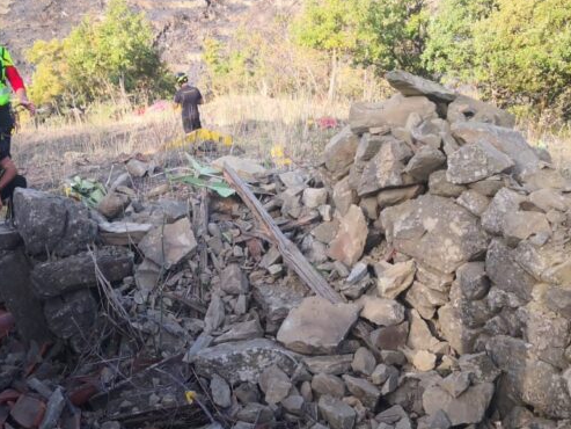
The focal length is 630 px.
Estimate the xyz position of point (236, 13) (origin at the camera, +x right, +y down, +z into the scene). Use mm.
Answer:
(-3515, -14444, 44305)

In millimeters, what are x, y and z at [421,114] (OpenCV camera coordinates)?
(955, -715, 4482)

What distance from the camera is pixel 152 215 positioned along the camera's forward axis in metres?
4.80

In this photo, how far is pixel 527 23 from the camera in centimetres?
1236

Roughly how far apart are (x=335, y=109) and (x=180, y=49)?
3305 cm

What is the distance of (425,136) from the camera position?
4172 millimetres

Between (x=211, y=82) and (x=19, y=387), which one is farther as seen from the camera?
(x=211, y=82)

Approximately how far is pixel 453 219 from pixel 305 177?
1699 mm

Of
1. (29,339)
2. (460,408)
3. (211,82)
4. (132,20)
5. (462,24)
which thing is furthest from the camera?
(132,20)

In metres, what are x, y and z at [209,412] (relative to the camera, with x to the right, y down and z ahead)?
(-0.44, 1.12, 3.67)

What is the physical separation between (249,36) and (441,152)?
2553 centimetres

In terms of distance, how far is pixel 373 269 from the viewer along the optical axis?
13.9 feet

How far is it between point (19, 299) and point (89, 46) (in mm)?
25049

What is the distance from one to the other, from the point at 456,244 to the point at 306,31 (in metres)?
15.7

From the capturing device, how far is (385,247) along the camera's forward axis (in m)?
4.33

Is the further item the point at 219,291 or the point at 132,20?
the point at 132,20

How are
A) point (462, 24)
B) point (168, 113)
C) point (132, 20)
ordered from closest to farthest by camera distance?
point (168, 113) → point (462, 24) → point (132, 20)

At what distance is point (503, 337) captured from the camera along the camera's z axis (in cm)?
347

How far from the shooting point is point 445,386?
3.50m

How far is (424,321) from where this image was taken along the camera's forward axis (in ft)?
13.0

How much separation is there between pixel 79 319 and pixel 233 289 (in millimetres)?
1035

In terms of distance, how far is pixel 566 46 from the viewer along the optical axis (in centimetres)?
1191
